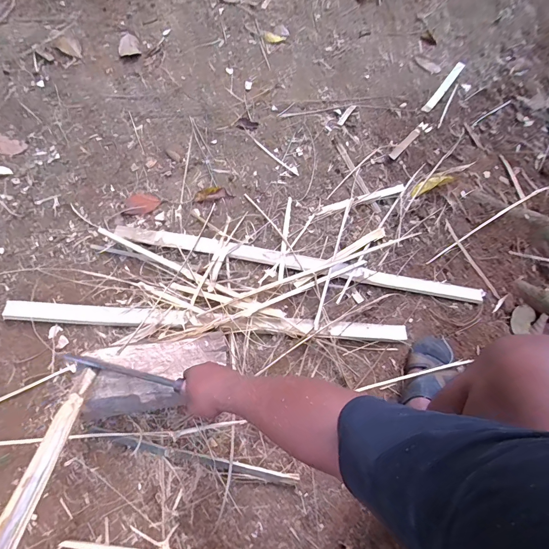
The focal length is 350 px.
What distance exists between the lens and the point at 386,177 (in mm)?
1015

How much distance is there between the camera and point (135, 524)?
2.098 ft

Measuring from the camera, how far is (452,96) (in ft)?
3.82

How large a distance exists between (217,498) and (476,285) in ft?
2.52

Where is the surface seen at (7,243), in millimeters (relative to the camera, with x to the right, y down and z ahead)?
(-644, -75, 832)

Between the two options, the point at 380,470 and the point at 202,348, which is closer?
the point at 380,470

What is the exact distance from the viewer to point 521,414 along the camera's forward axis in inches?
13.01

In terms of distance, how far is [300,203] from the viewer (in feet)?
3.05

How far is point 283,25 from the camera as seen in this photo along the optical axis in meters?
1.19

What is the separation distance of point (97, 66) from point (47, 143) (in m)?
0.31

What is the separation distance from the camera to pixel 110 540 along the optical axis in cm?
62.5

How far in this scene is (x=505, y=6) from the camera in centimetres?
130.6

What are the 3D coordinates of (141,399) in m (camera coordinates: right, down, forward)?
(-0.237, 0.222, 0.615)

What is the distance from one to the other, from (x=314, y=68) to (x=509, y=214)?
73.5 centimetres

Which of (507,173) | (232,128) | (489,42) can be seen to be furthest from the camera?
(489,42)

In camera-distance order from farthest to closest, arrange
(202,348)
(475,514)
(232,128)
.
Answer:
(232,128) → (202,348) → (475,514)

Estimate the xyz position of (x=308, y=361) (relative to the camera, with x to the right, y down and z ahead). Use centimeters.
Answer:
(7.7, 19.6, 77.5)

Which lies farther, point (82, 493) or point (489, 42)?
point (489, 42)

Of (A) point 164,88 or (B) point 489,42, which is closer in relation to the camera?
(A) point 164,88

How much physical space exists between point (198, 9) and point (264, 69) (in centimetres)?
35.5

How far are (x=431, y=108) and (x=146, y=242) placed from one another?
1006 millimetres

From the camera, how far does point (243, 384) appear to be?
1.564 feet

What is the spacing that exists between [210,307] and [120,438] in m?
0.31
